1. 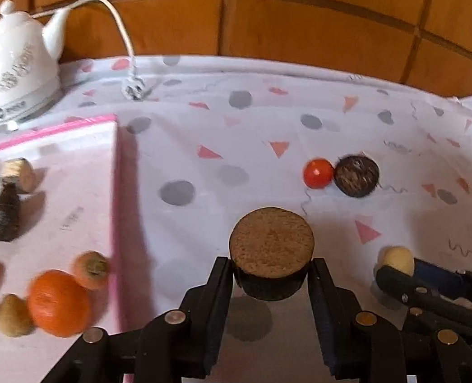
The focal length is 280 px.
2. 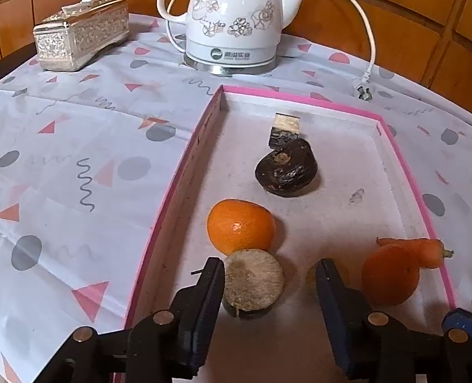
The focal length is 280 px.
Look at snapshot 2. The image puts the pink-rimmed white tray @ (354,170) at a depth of 246 mm.
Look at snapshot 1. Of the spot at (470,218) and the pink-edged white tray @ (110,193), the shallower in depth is the pink-edged white tray @ (110,193).
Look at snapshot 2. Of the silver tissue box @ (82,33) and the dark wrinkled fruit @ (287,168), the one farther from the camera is the silver tissue box.
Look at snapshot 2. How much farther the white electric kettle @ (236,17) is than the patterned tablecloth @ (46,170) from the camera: 97 mm.
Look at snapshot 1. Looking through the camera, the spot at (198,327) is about 77 mm away.
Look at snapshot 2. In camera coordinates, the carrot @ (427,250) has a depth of 142 mm.
